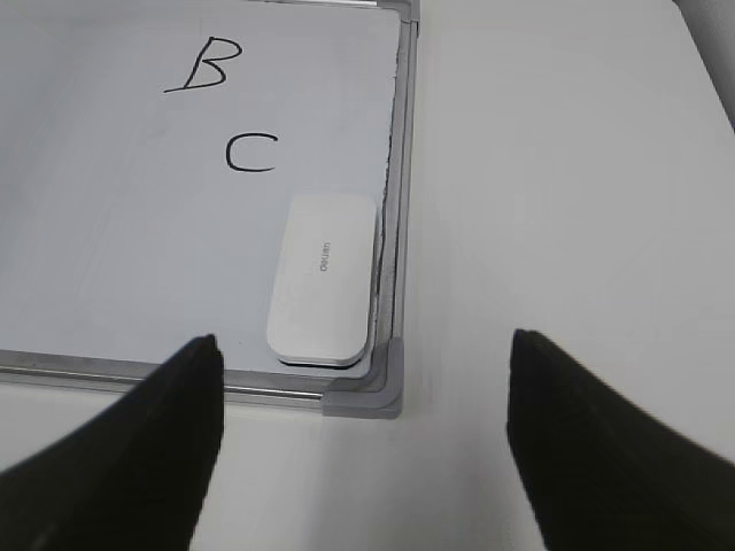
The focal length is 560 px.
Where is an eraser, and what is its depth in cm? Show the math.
Location: (323, 279)
Endpoints: (275, 273), (372, 284)
Span in pixels = √((372 − 275)² + (284 − 273)²) = 98 px
True span ≈ 6.3 cm
Distance = focal length × true span ÷ span in pixels = 560 × 6.3 ÷ 98 = 36.0 cm
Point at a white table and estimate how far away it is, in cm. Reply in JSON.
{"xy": [551, 207], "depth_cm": 43.6}
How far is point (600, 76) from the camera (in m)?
0.533
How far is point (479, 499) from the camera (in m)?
0.310
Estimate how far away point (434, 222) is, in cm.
42.6
